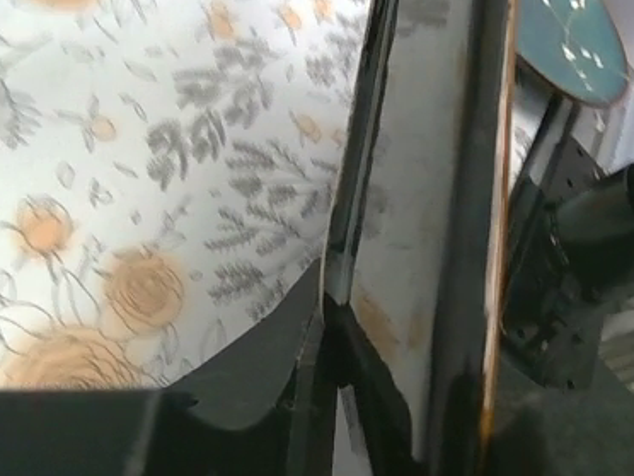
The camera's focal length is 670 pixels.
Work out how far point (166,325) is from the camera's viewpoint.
9.3 inches

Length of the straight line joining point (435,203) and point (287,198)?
8.7 inches

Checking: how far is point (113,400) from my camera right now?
1.4 inches

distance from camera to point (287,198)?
11.4 inches

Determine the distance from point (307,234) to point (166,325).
3.1 inches

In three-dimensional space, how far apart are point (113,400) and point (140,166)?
9.1 inches

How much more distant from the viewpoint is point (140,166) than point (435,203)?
7.2 inches

